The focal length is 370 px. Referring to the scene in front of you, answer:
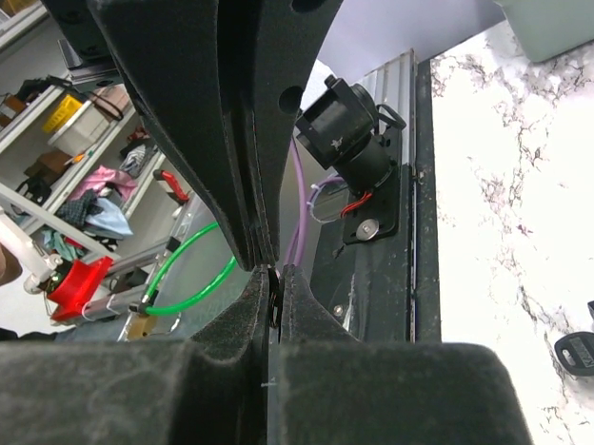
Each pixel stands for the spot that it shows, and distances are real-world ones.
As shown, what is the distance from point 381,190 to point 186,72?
1.316ft

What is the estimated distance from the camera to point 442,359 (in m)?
0.033

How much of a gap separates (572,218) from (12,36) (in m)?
2.433

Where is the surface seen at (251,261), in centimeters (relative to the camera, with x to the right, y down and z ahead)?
(-1.8, 1.5, 15.0)

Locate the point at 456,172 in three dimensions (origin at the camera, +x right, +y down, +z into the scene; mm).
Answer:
(175, -55, 408)

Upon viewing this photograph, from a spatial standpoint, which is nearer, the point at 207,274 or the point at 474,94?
the point at 474,94

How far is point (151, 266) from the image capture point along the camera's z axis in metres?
0.801

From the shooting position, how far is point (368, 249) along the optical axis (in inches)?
16.71

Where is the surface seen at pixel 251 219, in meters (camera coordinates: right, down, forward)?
(-0.017, -0.001, 0.137)

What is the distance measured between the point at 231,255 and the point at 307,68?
0.526m

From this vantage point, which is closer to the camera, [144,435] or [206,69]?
[144,435]

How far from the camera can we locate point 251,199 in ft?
0.429

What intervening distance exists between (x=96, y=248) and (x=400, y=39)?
1719 mm

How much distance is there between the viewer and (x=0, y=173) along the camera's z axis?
189.5 cm

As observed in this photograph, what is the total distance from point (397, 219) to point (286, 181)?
26.5 centimetres

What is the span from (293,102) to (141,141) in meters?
2.653

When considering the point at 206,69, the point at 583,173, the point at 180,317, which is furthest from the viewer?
the point at 180,317

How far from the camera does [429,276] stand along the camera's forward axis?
35.6cm

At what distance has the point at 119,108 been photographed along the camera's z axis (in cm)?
210.7

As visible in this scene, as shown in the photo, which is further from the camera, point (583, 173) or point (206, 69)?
point (583, 173)

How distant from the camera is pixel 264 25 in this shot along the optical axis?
0.080 meters

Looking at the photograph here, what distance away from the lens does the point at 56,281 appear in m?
0.859

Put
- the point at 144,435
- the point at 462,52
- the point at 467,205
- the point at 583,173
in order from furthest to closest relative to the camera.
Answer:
1. the point at 462,52
2. the point at 467,205
3. the point at 583,173
4. the point at 144,435
